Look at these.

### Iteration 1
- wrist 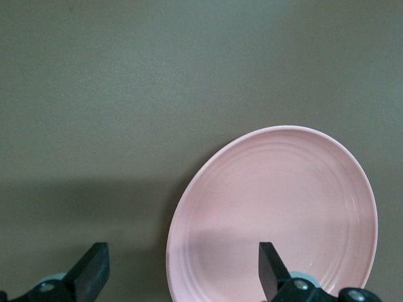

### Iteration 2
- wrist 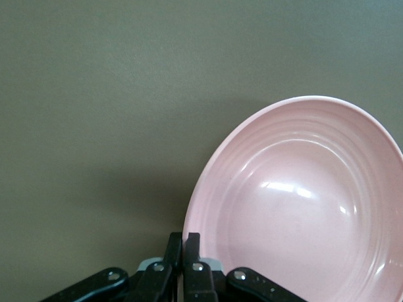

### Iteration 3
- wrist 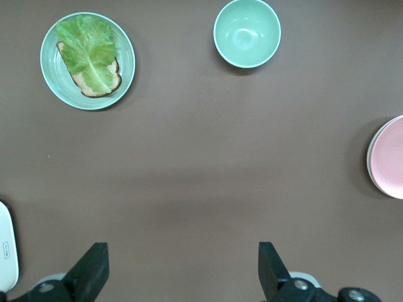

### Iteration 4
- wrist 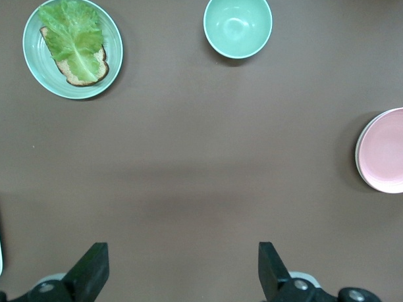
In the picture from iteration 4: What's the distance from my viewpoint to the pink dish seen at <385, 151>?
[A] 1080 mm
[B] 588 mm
B
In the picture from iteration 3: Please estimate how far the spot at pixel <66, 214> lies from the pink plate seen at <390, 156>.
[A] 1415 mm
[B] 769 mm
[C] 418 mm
B
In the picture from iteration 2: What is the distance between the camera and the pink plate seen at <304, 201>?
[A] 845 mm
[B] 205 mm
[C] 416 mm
B
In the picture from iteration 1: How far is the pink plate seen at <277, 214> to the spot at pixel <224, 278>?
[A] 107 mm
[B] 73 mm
B
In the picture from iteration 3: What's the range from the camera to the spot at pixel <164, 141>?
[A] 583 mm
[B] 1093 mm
A
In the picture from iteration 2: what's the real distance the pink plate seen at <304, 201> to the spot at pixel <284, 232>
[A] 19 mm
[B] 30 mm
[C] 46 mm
B
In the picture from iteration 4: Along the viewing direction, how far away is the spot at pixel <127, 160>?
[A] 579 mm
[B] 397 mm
A
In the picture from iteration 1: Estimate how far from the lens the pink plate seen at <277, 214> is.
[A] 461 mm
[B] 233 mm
B
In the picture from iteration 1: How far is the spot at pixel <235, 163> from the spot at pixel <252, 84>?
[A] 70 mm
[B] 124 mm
A
